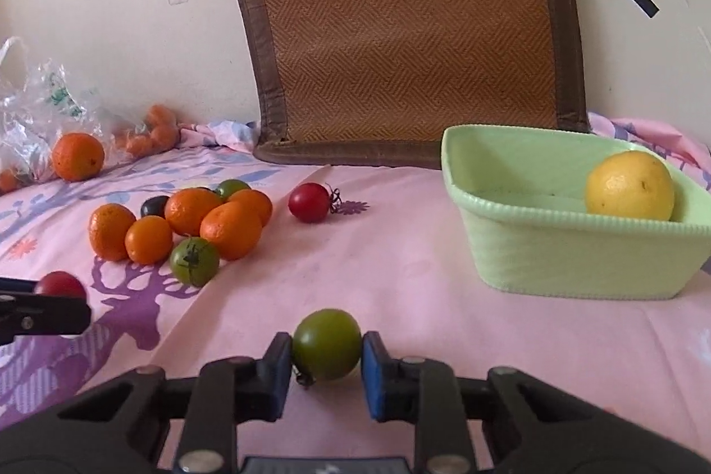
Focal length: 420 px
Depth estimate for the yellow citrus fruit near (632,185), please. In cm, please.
19.0cm.
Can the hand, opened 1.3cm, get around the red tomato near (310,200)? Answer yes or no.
No.
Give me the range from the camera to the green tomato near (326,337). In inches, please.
5.2in.
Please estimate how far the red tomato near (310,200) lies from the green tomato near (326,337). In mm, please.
162mm.
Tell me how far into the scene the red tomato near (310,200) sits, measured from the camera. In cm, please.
28.2cm.
